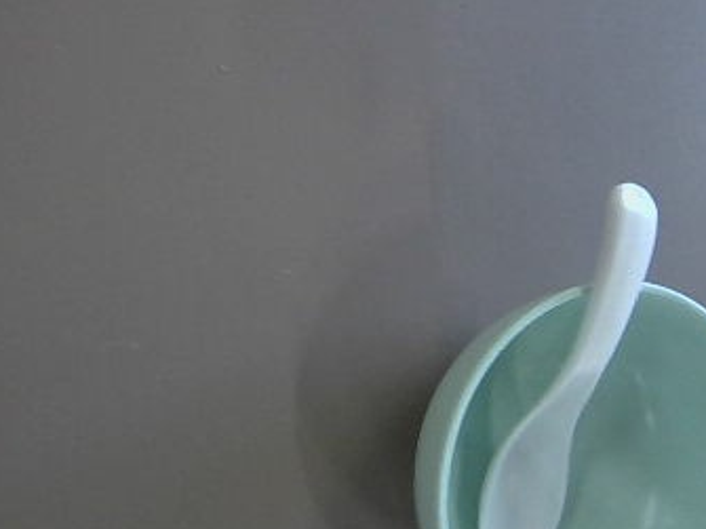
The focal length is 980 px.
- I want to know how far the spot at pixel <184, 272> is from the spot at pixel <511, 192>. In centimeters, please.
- ~13.1 cm
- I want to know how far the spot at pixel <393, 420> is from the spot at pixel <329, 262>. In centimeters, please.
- ~6.2 cm
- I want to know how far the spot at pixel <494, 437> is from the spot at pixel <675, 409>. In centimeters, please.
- ~7.3 cm
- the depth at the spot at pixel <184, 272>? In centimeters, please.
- ~33.1 cm
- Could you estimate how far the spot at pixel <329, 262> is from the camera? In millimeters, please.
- ~351 mm
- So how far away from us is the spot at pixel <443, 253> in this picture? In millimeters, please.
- ~369 mm
